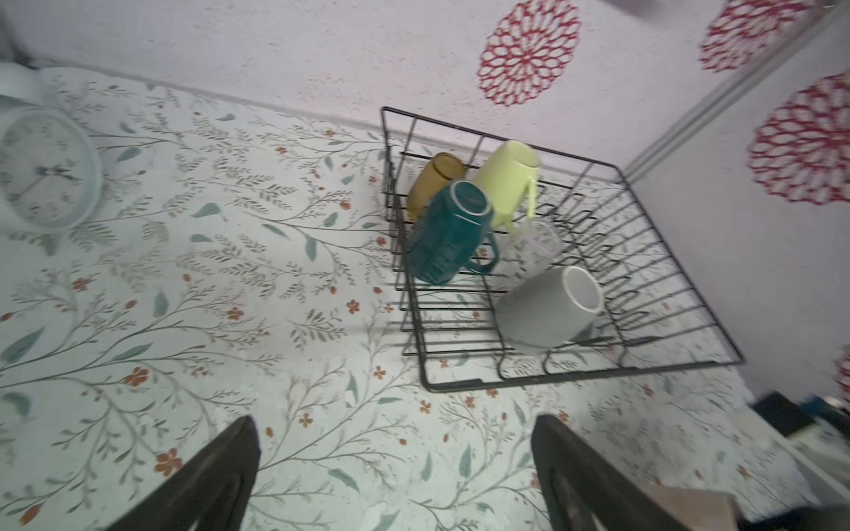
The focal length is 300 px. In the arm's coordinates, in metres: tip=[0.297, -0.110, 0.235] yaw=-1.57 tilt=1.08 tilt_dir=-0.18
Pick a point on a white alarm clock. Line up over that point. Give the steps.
White alarm clock: at (63, 174)
Spot straight below the gripper: (330, 457)
Offset right in the image ≈ -0.278 m
Offset up in the image ≈ 0.209 m
Image right, in the arm's axes = (cos(yaw), sin(yaw)) = (cos(-1.57), sin(-1.57)) = (0.001, -1.000)
Image up, in the arm's axes = (-sin(yaw), cos(yaw)) = (1.000, 0.001)
Move = offset right × image right + offset up × image up = -0.278 × (0.001, -1.000) + 0.209 × (1.000, 0.001) = (0.209, 0.278) m
New position = tip + move = (0.297, -0.110) + (0.209, 0.278) = (0.506, 0.168) m
Distance to move = √(0.209² + 0.278²) = 0.348 m
Lined up before the move (within 0.02 m)? 0.348 ≥ 0.02, so no
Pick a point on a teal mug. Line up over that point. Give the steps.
Teal mug: at (453, 227)
Spot straight below the gripper: (330, 457)
Offset right in the image ≈ 0.088 m
Offset up in the image ≈ 0.186 m
Image right, in the arm's axes = (cos(yaw), sin(yaw)) = (cos(-1.57), sin(-1.57)) = (0.001, -1.000)
Image up, in the arm's axes = (-sin(yaw), cos(yaw)) = (1.000, 0.001)
Move = offset right × image right + offset up × image up = 0.088 × (0.001, -1.000) + 0.186 × (1.000, 0.001) = (0.186, -0.088) m
New position = tip + move = (0.297, -0.110) + (0.186, -0.088) = (0.483, -0.198) m
Distance to move = √(0.186² + (-0.088)²) = 0.206 m
Lined up before the move (within 0.02 m)? 0.206 ≥ 0.02, so no
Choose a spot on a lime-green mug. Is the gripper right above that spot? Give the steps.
Lime-green mug: at (506, 178)
Spot straight below the gripper: (330, 457)
Offset right in the image ≈ 0.186 m
Offset up in the image ≈ 0.304 m
Image right, in the arm's axes = (cos(yaw), sin(yaw)) = (cos(-1.57), sin(-1.57)) = (0.001, -1.000)
Image up, in the arm's axes = (-sin(yaw), cos(yaw)) = (1.000, 0.001)
Move = offset right × image right + offset up × image up = 0.186 × (0.001, -1.000) + 0.304 × (1.000, 0.001) = (0.304, -0.186) m
New position = tip + move = (0.297, -0.110) + (0.304, -0.186) = (0.601, -0.296) m
Distance to move = √(0.304² + (-0.186)²) = 0.356 m
Lined up (within 0.02 m)? 0.356 ≥ 0.02, so no
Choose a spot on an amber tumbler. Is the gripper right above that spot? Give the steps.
Amber tumbler: at (444, 168)
Spot straight below the gripper: (330, 457)
Offset right in the image ≈ 0.093 m
Offset up in the image ≈ 0.288 m
Image right, in the arm's axes = (cos(yaw), sin(yaw)) = (cos(-1.57), sin(-1.57)) = (0.001, -1.000)
Image up, in the arm's axes = (-sin(yaw), cos(yaw)) = (1.000, 0.001)
Move = offset right × image right + offset up × image up = 0.093 × (0.001, -1.000) + 0.288 × (1.000, 0.001) = (0.288, -0.093) m
New position = tip + move = (0.297, -0.110) + (0.288, -0.093) = (0.585, -0.203) m
Distance to move = √(0.288² + (-0.093)²) = 0.303 m
Lined up (within 0.02 m)? 0.303 ≥ 0.02, so no
